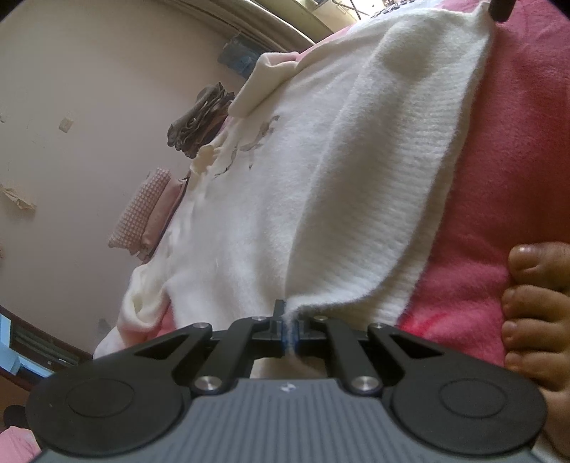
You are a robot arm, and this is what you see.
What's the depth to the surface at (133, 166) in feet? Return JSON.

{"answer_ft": 4.9}

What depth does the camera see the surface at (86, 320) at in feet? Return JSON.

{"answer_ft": 4.9}

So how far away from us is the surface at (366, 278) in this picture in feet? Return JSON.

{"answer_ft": 0.4}

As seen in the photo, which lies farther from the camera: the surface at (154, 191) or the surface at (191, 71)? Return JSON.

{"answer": "surface at (191, 71)"}

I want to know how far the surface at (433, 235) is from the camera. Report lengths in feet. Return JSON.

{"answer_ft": 0.4}

